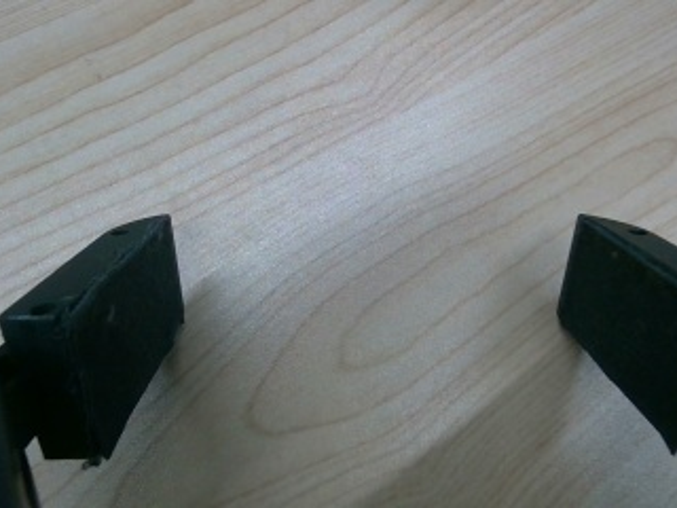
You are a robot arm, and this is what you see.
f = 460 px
the spot at (214, 267) → the spot at (210, 430) length (m): 0.04
the spot at (508, 151) or the spot at (210, 430) nearer camera: spot at (210, 430)
the spot at (595, 354) range from camera (m): 0.08
the spot at (595, 354) to the spot at (481, 384) straight line (m): 0.02
